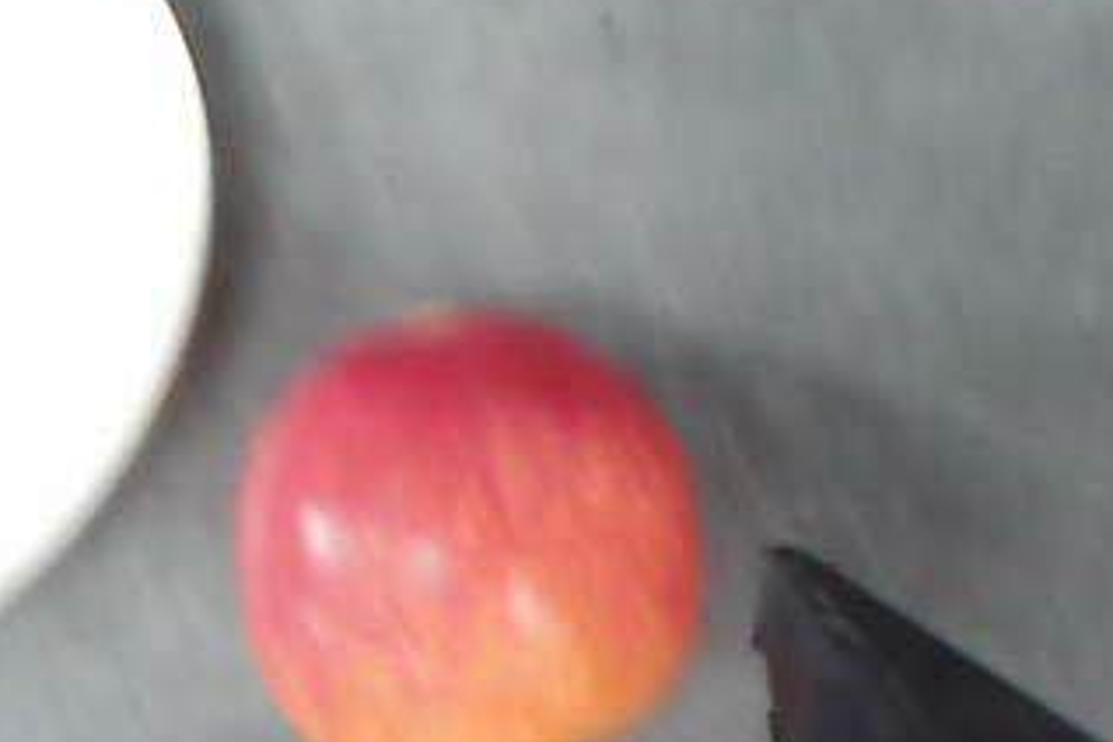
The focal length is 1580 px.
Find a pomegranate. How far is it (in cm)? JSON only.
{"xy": [470, 526], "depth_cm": 23.3}
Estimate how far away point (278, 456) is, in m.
0.258
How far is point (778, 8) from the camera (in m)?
0.322
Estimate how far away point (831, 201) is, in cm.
30.4
